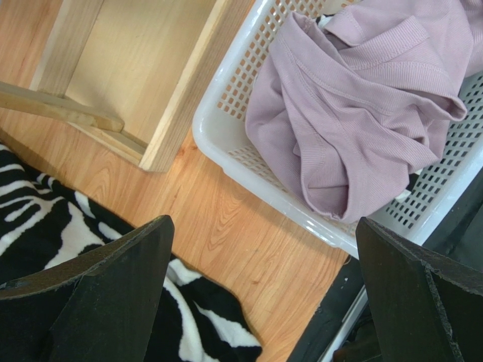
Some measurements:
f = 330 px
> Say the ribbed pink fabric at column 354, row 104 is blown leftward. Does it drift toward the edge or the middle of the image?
the middle
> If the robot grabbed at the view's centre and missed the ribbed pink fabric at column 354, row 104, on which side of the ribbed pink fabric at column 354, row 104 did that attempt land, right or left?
left
